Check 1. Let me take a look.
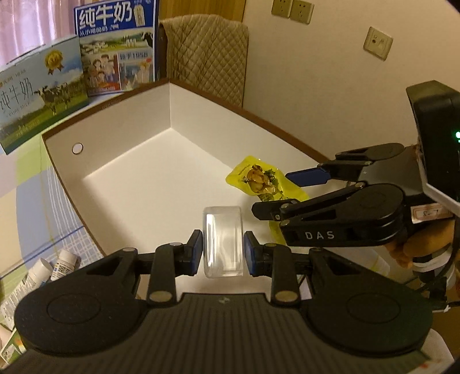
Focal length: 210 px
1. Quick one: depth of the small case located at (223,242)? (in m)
0.133
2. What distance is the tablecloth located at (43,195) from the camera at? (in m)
0.277
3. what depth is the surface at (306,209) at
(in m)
0.150
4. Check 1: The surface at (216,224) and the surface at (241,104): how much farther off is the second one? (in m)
0.825
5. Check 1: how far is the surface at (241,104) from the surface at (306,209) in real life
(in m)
0.902
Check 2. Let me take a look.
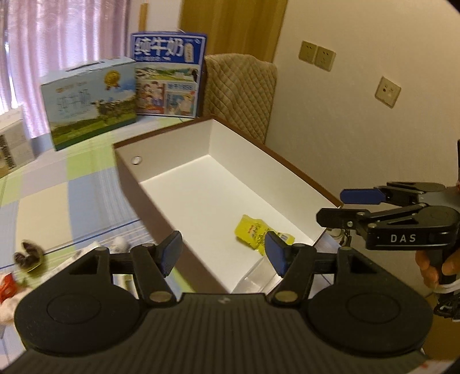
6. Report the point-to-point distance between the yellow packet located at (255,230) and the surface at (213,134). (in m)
0.250
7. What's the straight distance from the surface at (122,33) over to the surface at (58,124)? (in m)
1.019
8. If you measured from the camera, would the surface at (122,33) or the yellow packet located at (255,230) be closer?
yellow packet located at (255,230)
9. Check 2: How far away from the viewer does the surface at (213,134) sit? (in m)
0.501
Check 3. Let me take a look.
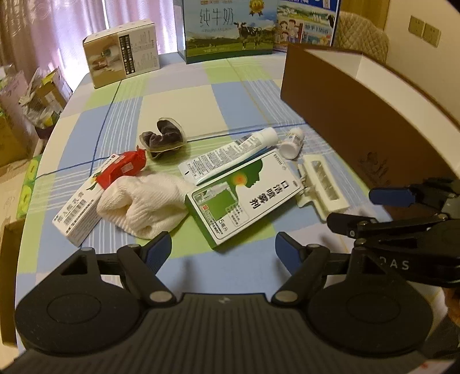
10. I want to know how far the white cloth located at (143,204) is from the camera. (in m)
0.182
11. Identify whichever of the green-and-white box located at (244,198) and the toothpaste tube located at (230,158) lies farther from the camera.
toothpaste tube
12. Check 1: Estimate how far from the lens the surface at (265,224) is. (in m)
0.293
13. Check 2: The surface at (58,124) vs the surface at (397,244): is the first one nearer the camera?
No.
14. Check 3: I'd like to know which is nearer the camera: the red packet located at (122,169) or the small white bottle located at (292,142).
red packet
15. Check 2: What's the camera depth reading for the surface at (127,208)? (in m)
0.389
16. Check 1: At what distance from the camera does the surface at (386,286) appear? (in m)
0.053
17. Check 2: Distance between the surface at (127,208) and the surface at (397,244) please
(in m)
0.417
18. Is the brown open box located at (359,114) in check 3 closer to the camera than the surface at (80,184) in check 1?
Yes.
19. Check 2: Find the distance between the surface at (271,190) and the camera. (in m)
0.436
